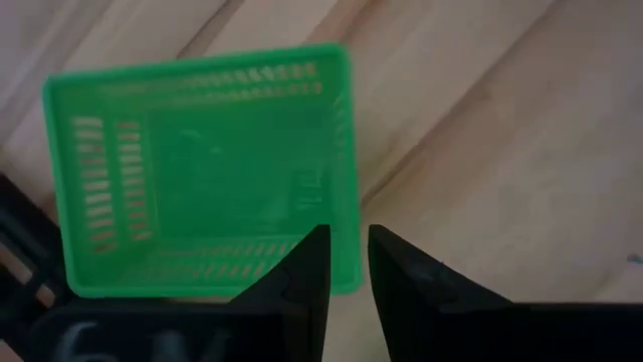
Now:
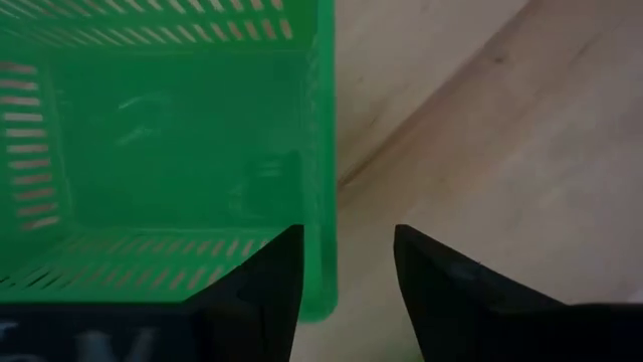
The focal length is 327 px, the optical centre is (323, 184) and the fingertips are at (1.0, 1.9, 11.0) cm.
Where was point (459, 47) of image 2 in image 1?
[453, 90]
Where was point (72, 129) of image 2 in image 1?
[161, 165]
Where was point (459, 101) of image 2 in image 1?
[457, 129]
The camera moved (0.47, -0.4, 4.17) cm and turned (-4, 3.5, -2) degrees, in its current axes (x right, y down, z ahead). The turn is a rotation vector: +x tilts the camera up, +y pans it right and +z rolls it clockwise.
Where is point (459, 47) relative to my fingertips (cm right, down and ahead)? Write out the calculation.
In image 1: (453, 90)
Lens distortion: small
With the camera's turn undone = (453, 90) rotated by (4, -3.5, 2) degrees = (437, 71)
Disparity in y = 71 - 47 = 24 px
Pixels from centre = 71 - 184 = -113 px
Depth = (focal length * move down - pixels from centre * move ahead) / disparity = (327 * (-0.4) - (-113) * 4.17) / 24 = (-130.8 - (-471.21)) / 24 = 340.41 / 24 = 14.2 cm
Right of the camera = (x - centre x) * depth / focal length = (459 - 323) * 14.2 / 327 = 5.9 cm
Down from the camera = (y - centre y) * depth / focal length = (47 - 184) * 14.2 / 327 = -5.9 cm
From the fingertips = (right, down, depth) - fingertips = (5.9, -5.9, 14.2) - (1.0, 1.9, 11.0) = (4.9, -7.8, 3.2) cm
Between the fingers? no
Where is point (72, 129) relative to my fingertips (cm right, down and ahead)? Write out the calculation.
In image 1: (161, 165)
Lens distortion: small
With the camera's turn undone = (161, 165) rotated by (4, -3.5, 2) degrees = (135, 135)
Disparity in x = 135 - 72 = 63 px
Pixels from centre = 135 - 323 = -188 px
Depth = (focal length * move right - pixels from centre * move ahead) / disparity = (327 * 0.47 - (-188) * 4.17) / 63 = (153.69 - (-783.96)) / 63 = 937.65 / 63 = 14.9 cm
Right of the camera ≈ -11.6 cm
Down from the camera ≈ -2.6 cm
From the fingertips = (right, down, depth) - fingertips = (-11.6, -2.6, 14.9) - (1.0, 1.9, 11.0) = (-12.6, -4.5, 3.9) cm
Between the fingers? no
